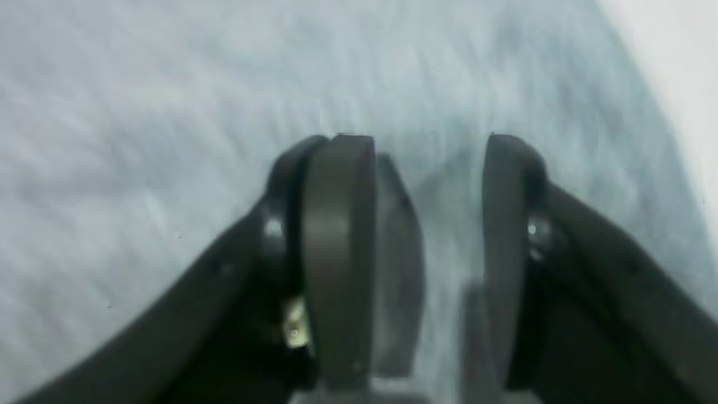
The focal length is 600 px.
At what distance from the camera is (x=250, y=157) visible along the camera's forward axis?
0.479ft

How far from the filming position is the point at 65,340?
0.151 m

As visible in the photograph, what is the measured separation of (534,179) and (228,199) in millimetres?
79

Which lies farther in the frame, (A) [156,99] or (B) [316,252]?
(A) [156,99]

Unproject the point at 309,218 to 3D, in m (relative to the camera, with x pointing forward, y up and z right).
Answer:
(0.092, -0.002, -0.007)

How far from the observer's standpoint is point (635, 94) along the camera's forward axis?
12.8cm

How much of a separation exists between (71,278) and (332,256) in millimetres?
89

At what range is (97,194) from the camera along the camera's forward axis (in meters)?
0.154

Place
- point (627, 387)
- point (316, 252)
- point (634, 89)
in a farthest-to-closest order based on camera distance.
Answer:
point (634, 89)
point (316, 252)
point (627, 387)

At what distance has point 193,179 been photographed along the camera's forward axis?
0.149 meters

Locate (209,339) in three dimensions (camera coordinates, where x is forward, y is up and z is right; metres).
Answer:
(0.074, -0.016, -0.017)

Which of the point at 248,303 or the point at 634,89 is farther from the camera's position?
the point at 634,89

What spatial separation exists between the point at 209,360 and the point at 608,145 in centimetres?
9.4

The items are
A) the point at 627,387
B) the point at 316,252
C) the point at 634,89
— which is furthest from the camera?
the point at 634,89

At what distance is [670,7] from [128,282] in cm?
14.2

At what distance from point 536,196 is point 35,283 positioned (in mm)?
123

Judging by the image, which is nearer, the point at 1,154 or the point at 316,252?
the point at 316,252

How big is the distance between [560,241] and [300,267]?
3.9 cm

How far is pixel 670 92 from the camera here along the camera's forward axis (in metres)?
0.128

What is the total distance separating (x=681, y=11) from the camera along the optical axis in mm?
130

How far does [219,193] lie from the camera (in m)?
0.147

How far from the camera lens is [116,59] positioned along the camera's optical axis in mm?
157

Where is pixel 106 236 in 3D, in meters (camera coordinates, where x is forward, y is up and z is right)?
(0.152, -0.008, -0.058)
